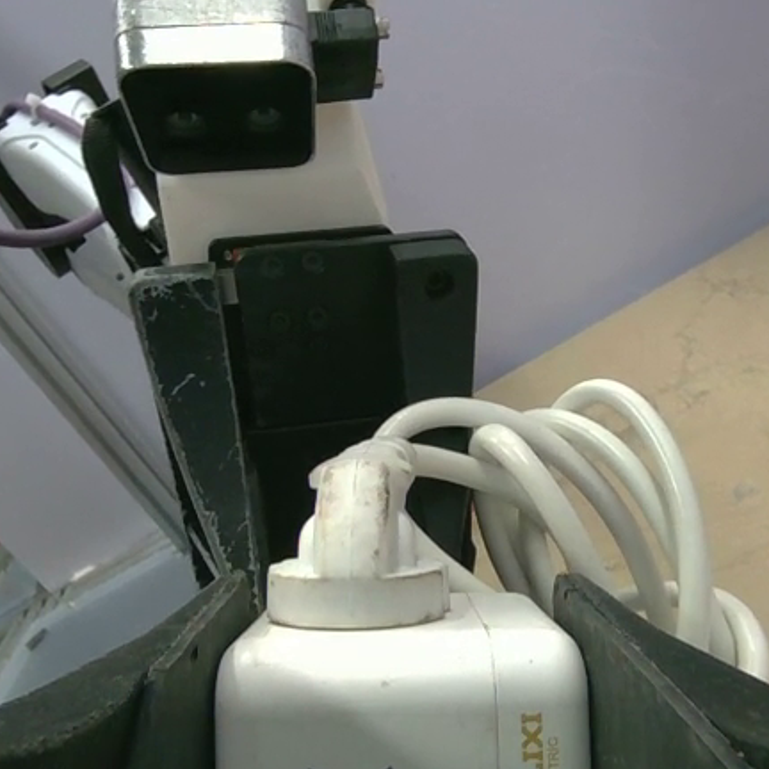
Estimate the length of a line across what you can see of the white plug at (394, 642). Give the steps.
True span ≈ 5.3 cm
Edge pixels: (235, 642), (572, 642)
Span in pixels = 572 - 235 = 337 px
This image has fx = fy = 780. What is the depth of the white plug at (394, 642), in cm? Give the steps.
Depth = focal length × true span / span in pixels = 780 × 5.3 / 337 = 12.3 cm
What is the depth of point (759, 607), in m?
0.38
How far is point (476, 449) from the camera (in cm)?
18.8
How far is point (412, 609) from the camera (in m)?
0.12
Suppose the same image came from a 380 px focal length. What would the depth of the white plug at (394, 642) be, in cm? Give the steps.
Depth = focal length × true span / span in pixels = 380 × 5.3 / 337 = 6.0 cm
